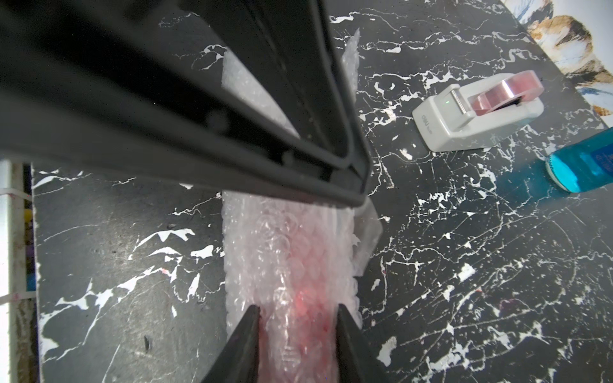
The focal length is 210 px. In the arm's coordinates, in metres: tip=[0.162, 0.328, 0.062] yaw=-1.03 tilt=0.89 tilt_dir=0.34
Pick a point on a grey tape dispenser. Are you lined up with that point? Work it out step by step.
Grey tape dispenser: pixel (476, 119)
Where the gripper would land if it went straight down: (299, 316)
Offset right in the picture ≈ 0.184 m
Offset up in the picture ≈ 0.158 m
Picture right, in the arm's axes = (cos(yaw), sin(yaw)) = (cos(-1.03), sin(-1.03)) = (0.515, -0.857)
Picture up, in the arm's axes = (-sin(yaw), cos(yaw)) = (0.857, 0.515)
Move = offset right · picture right + offset up · picture up = 0.184 · (0.515, -0.857) + 0.158 · (0.857, 0.515) = (0.230, -0.076) m
Goal = tip + move = (0.162, 0.328) + (0.230, -0.076) = (0.392, 0.252) m
Length of the move = √(0.230² + (-0.076)²) = 0.242 m
Lined up (within 0.02 m)? 0.242 ≥ 0.02, so no
